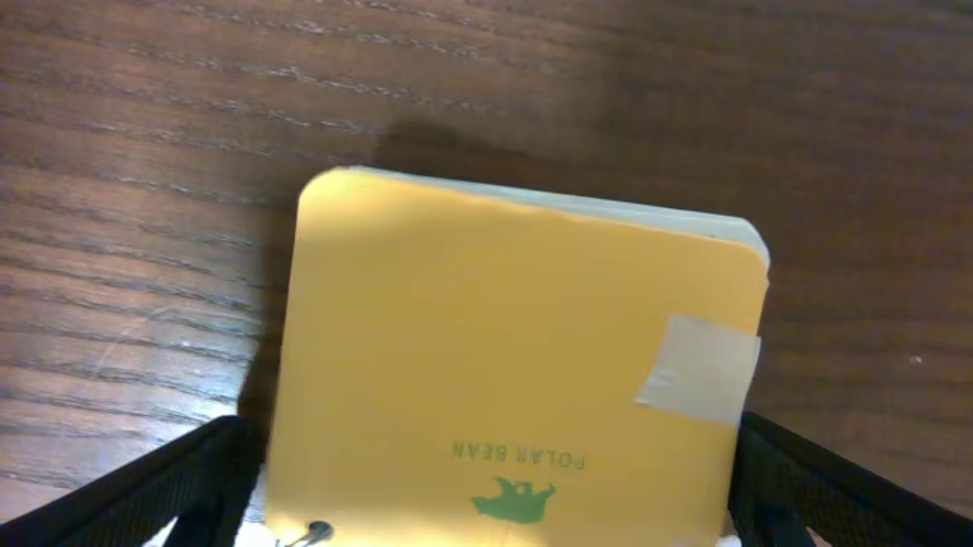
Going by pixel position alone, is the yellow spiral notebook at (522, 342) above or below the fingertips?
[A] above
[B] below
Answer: [A]
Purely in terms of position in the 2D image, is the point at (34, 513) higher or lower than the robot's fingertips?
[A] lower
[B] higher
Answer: [A]
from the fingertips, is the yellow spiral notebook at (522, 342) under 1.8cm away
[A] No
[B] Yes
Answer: [A]
